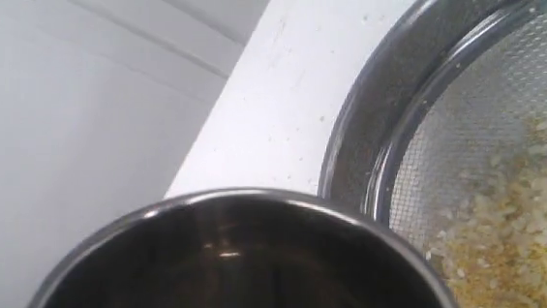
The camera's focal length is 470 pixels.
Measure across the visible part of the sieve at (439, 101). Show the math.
Physical size ≈ 7.6 cm
Edge pixels: (367, 62), (521, 147)
Apparent size = sqrt((521 - 367)^2 + (147 - 62)^2) = 176 px
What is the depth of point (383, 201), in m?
0.23
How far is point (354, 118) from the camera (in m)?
0.21
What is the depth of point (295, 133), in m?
0.30
